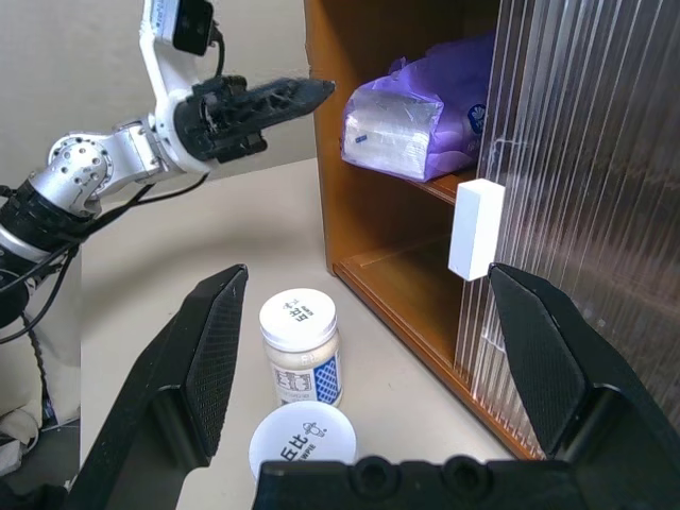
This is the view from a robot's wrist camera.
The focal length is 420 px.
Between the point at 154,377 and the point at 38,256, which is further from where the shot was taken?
The point at 38,256.
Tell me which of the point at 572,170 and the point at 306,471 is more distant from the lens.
The point at 572,170.
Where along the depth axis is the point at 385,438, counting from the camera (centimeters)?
28.0 cm.
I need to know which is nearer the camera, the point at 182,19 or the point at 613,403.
The point at 613,403.
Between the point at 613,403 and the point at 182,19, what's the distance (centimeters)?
33.9 cm.
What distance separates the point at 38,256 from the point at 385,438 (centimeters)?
30.5 cm.
